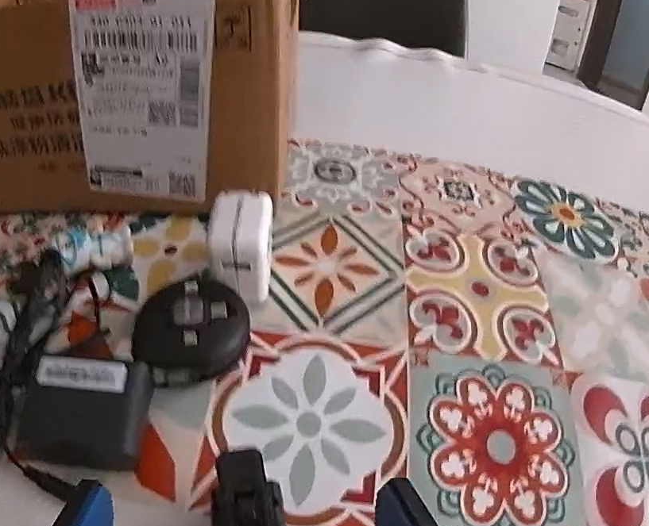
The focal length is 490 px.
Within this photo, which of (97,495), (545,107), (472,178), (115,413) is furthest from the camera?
(545,107)

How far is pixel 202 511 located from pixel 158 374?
0.06 meters

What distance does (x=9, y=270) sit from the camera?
0.26m

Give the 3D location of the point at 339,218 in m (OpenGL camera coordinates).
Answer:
(0.010, 0.029, -0.313)

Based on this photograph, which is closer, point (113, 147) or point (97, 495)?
point (97, 495)

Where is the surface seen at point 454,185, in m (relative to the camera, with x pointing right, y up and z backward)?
(0.098, 0.061, -0.358)

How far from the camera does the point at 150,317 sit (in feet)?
0.69

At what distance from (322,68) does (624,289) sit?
0.37 meters

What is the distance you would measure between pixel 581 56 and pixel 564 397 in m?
3.78

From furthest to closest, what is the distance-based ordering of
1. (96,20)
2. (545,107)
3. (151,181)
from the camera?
(545,107) → (151,181) → (96,20)

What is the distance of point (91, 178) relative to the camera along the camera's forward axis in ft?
0.90

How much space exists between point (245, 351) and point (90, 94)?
162 millimetres

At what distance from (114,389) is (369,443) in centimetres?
11.1

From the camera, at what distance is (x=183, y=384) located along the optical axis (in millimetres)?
214

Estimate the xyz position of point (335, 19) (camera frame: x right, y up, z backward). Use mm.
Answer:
(32, 398, -728)

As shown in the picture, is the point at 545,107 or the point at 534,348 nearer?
the point at 534,348

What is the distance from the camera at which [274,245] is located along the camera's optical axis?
11.38 inches

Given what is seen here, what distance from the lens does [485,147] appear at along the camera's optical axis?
1.361 ft

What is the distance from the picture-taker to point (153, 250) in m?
0.28

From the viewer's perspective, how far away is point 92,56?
21.9 centimetres

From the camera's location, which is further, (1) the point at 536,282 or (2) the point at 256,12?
(1) the point at 536,282

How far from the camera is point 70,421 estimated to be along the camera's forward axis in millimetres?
163

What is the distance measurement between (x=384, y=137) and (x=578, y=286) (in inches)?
7.67
